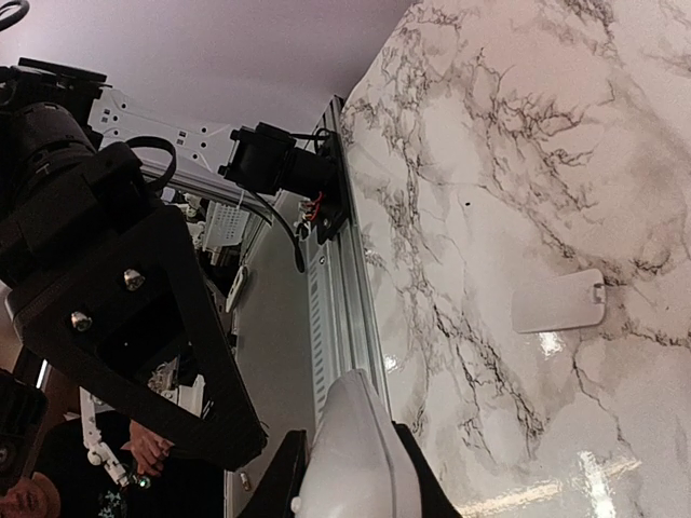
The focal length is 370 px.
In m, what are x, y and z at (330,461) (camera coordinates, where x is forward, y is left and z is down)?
(0.066, 0.001, 0.041)

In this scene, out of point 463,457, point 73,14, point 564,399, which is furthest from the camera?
point 73,14

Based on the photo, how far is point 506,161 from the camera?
9.11 inches

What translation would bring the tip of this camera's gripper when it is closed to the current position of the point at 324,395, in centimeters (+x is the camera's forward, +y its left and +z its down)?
(27.6, 1.6, 9.4)

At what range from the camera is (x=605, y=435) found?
124mm

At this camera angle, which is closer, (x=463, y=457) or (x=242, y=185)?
(x=463, y=457)

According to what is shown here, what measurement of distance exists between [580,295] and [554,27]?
19.6 cm

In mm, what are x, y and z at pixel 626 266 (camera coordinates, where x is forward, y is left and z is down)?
(139, -137, 4)

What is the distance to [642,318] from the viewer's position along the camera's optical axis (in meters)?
0.125

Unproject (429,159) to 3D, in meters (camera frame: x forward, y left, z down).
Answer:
(0.319, -0.082, -0.087)

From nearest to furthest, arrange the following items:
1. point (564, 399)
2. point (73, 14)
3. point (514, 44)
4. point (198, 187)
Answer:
point (564, 399) → point (514, 44) → point (73, 14) → point (198, 187)

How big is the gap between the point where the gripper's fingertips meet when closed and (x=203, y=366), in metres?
0.046

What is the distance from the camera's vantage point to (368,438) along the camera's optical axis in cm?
7.2

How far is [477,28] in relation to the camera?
11.48 inches

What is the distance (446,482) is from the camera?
198 mm

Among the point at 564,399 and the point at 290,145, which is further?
the point at 290,145

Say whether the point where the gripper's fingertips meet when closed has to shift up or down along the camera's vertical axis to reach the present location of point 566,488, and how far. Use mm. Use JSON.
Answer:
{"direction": "down", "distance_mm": 59}

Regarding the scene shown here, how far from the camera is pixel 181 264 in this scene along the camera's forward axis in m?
0.105

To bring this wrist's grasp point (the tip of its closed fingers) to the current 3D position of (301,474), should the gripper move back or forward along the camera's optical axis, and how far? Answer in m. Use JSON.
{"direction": "back", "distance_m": 0.021}

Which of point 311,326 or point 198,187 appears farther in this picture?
point 198,187

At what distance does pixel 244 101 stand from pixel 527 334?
0.626m

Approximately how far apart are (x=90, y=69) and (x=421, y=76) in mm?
606

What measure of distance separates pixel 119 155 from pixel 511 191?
0.719 ft

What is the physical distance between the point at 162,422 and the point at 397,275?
24.9 cm

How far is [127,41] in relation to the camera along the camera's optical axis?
0.510 meters

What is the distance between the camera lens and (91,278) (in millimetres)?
93

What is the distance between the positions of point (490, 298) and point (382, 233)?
0.160 meters
